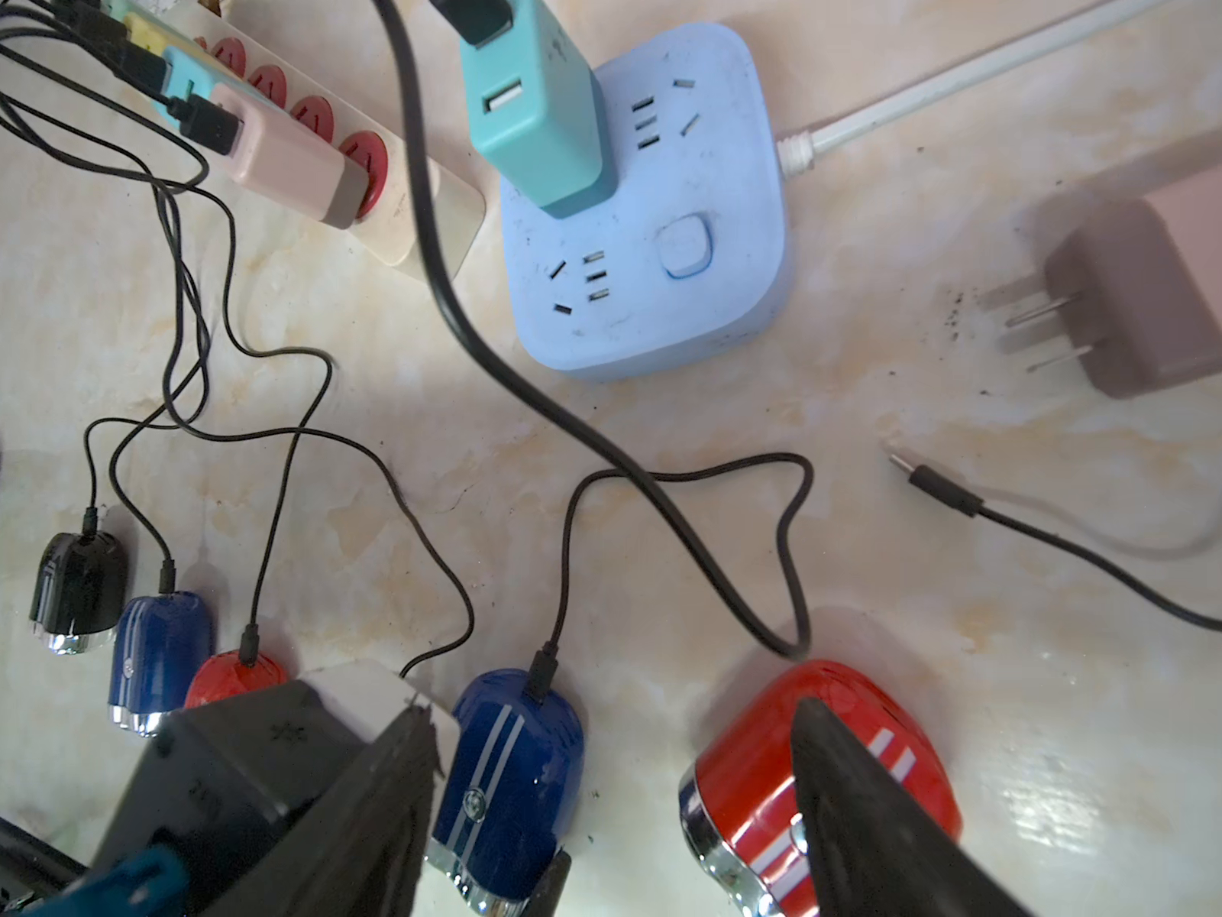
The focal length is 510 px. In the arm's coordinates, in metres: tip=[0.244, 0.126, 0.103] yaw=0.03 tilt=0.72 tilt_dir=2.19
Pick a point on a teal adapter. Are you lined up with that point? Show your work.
Teal adapter: at (536, 106)
Spot straight below the gripper: (734, 629)
Error right in the picture: about -0.028 m
Error up in the picture: about 0.136 m
Picture right, in the arm's axes = (cos(yaw), sin(yaw)) = (cos(0.03), sin(0.03)) = (1.000, 0.030)
Picture up, in the arm's axes = (-sin(yaw), cos(yaw)) = (-0.030, 1.000)
Move = error right * picture right + error up * picture up = -0.028 * (1.000, 0.030) + 0.136 * (-0.030, 1.000) = (-0.032, 0.135) m
Target = tip + move = (0.244, 0.126) + (-0.032, 0.135) = (0.212, 0.261) m
Length of the move = sqrt((-0.032)^2 + 0.135^2) = 0.139 m
Lined up (within 0.02 m)? 0.139 >= 0.02, so no
